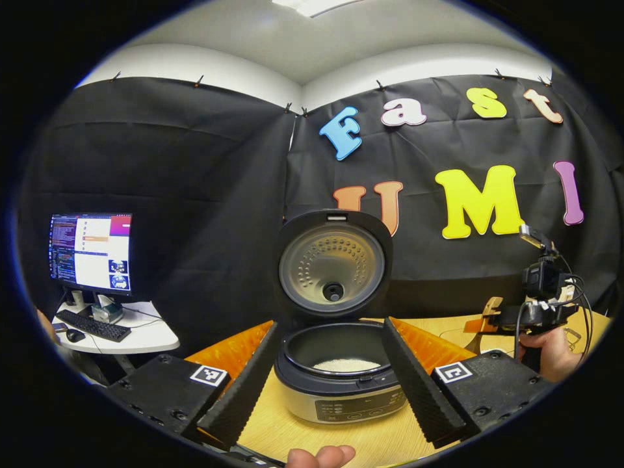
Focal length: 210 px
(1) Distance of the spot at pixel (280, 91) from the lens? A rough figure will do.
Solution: 148 centimetres
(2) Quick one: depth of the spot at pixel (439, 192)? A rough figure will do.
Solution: 63 centimetres
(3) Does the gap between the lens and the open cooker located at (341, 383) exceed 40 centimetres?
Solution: Nope
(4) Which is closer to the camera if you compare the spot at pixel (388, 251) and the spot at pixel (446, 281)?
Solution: The spot at pixel (388, 251)
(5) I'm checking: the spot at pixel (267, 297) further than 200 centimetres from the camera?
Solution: Nope
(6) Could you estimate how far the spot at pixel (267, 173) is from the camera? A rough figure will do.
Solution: 99 centimetres
